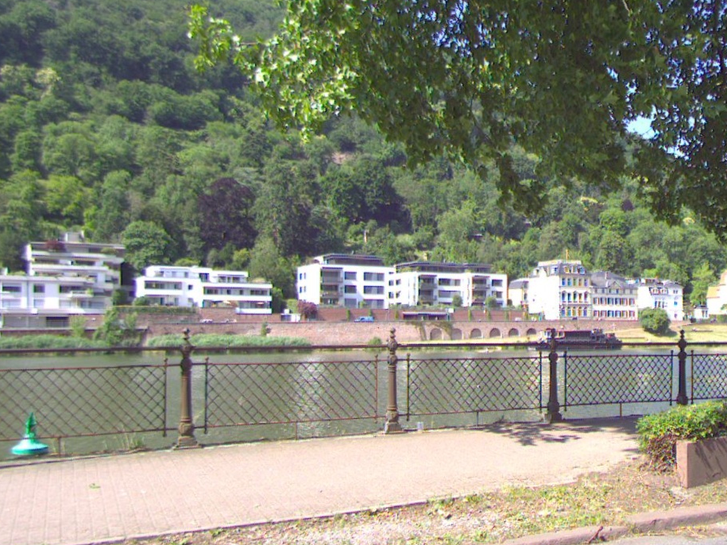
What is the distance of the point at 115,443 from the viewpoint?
9129 millimetres

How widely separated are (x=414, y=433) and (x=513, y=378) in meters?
1.95

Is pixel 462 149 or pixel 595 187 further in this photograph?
pixel 595 187

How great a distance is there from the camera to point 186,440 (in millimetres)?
9239

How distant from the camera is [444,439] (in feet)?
29.7

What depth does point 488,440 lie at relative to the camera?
8.89 meters

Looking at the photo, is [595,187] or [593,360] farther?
[595,187]

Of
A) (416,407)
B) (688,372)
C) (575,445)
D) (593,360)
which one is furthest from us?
(688,372)

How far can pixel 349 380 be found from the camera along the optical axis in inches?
395

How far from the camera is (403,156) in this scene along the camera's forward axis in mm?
9687

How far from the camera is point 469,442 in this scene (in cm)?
897

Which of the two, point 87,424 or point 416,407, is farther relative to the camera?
point 416,407

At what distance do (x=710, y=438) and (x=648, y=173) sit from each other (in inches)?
450

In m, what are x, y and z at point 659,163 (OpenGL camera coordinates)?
(6.44, 2.32, -16.39)

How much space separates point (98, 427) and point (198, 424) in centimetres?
101

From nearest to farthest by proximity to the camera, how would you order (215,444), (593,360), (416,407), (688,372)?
(215,444) → (416,407) → (593,360) → (688,372)

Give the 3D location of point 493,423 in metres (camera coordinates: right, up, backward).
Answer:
(1.74, -1.95, -10.27)

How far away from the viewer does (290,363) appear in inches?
378

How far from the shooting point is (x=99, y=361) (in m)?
8.98

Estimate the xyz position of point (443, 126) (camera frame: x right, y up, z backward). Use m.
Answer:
(0.96, 1.66, -9.30)

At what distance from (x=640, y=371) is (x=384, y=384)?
4.30m

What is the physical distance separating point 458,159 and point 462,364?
2.82m

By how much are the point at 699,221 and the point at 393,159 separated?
9.12m
